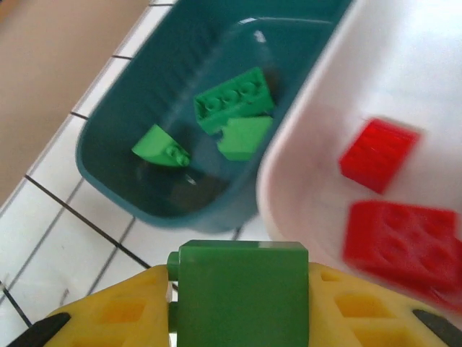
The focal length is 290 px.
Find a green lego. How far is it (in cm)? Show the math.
Pixel: (242, 289)
Opposite edges: (178, 293), (307, 293)
Size in the image = 307 - 178 = 129 px
True size: about 3.8 cm
Distance from the camera = focal length * true size / size in the image = 290 * 3.8 / 129 = 8.5 cm
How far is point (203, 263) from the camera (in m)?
0.085
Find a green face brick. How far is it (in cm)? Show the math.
Pixel: (157, 148)
Opposite edges: (144, 136), (176, 166)
Size in the image = sqrt((176 - 144)^2 + (166 - 136)^2) = 44 px
True size: about 3.8 cm
Distance from the camera = focal length * true size / size in the image = 290 * 3.8 / 44 = 25.0 cm
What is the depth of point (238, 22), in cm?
30.2
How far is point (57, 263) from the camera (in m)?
0.276
